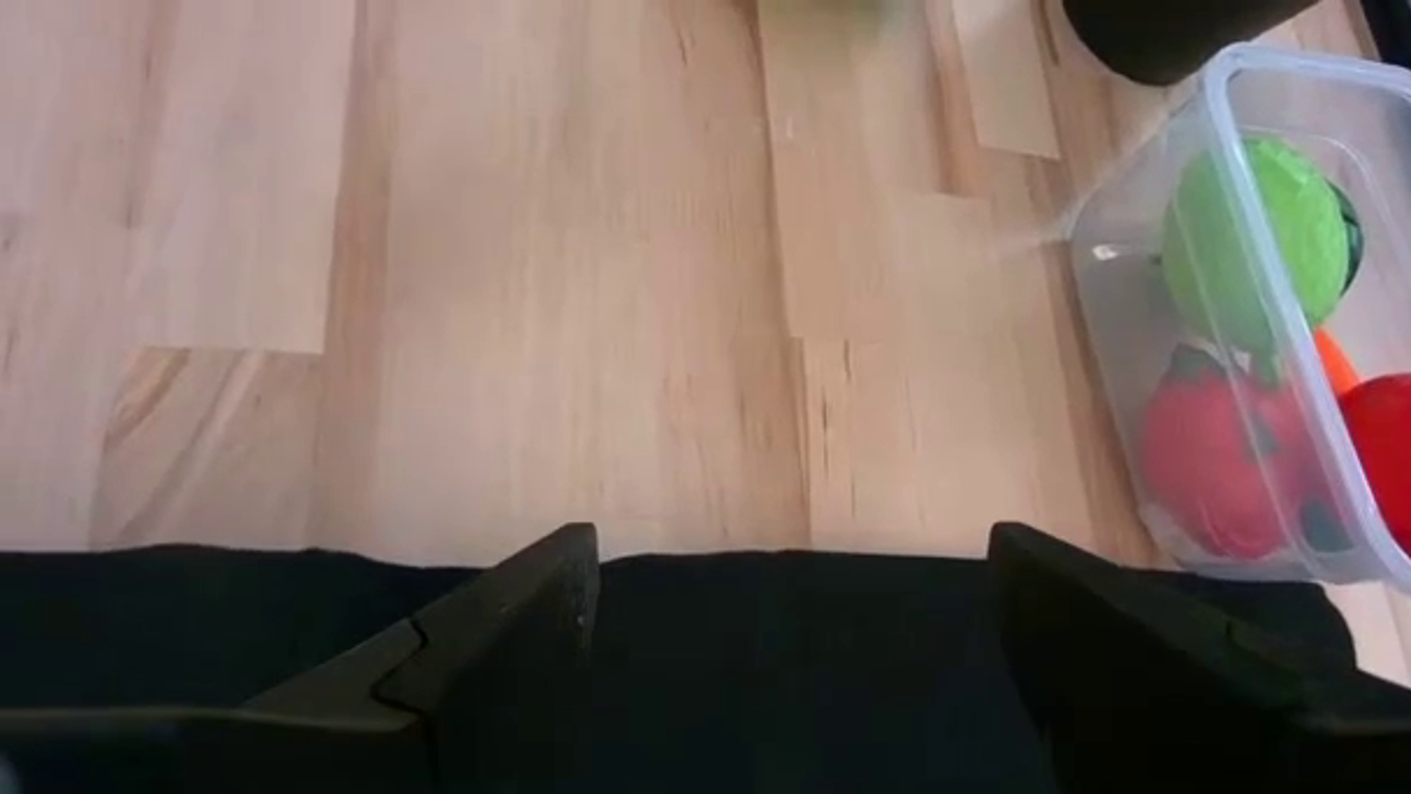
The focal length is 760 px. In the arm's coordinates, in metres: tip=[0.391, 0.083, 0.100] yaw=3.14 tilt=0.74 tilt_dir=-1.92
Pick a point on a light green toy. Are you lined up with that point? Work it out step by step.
Light green toy: at (1310, 212)
Where the gripper would land if lowered vertically: (663, 610)
Gap right in the image ≈ 0.181 m
Gap up in the image ≈ 0.116 m
Image right, in the arm's axes = (cos(yaw), sin(yaw)) = (cos(3.14), sin(3.14)) = (-1.000, 0.002)
Image up, in the arm's axes = (-sin(yaw), cos(yaw)) = (-0.002, -1.000)
Move = gap right * image right + gap up * image up = 0.181 * (-1.000, 0.002) + 0.116 * (-0.002, -1.000) = (-0.181, -0.116) m
New position = tip + move = (0.391, 0.083) + (-0.181, -0.116) = (0.210, -0.033) m
Length of the move = sqrt((-0.181)^2 + (-0.116)^2) = 0.215 m
Lined up (within 0.02 m)? 0.215 >= 0.02, so no
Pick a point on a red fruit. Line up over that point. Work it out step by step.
Red fruit: at (1207, 463)
Where the gripper would land if lowered vertically: (663, 610)
Gap right in the image ≈ 0.168 m
Gap up in the image ≈ 0.047 m
Image right, in the arm's axes = (cos(yaw), sin(yaw)) = (cos(3.14), sin(3.14)) = (-1.000, 0.002)
Image up, in the arm's axes = (-sin(yaw), cos(yaw)) = (-0.002, -1.000)
Move = gap right * image right + gap up * image up = 0.168 * (-1.000, 0.002) + 0.047 * (-0.002, -1.000) = (-0.168, -0.047) m
New position = tip + move = (0.391, 0.083) + (-0.168, -0.047) = (0.223, 0.036) m
Length of the move = sqrt((-0.168)^2 + (-0.047)^2) = 0.174 m
Lined up before moving (within 0.02 m)? 0.174 >= 0.02, so no
